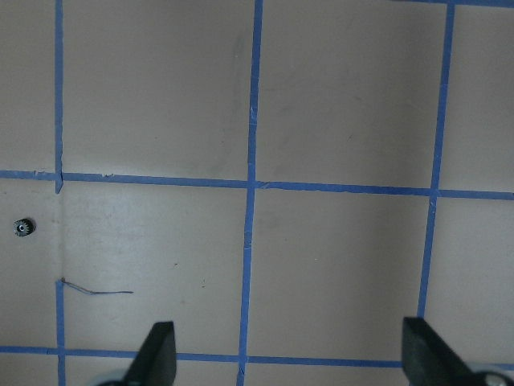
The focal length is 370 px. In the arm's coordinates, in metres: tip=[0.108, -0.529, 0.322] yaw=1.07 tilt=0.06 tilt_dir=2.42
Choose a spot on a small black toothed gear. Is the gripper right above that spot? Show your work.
Small black toothed gear: pixel (24, 227)
Where the gripper would land: (265, 223)
Gap right in the image ≈ -0.310 m
Gap up in the image ≈ 0.005 m
Image right, in the arm's axes = (cos(yaw), sin(yaw)) = (cos(1.07), sin(1.07)) = (0.480, 0.877)
Image up, in the arm's axes = (-sin(yaw), cos(yaw)) = (-0.877, 0.480)
Move = gap right · image right + gap up · image up = -0.310 · (0.480, 0.877) + 0.005 · (-0.877, 0.480) = (-0.153, -0.269) m
Target = tip + move = (0.108, -0.529) + (-0.153, -0.269) = (-0.045, -0.798) m
Distance to move = √((-0.153)² + (-0.269)²) = 0.309 m
Lined up (within 0.02 m)? 0.309 ≥ 0.02, so no
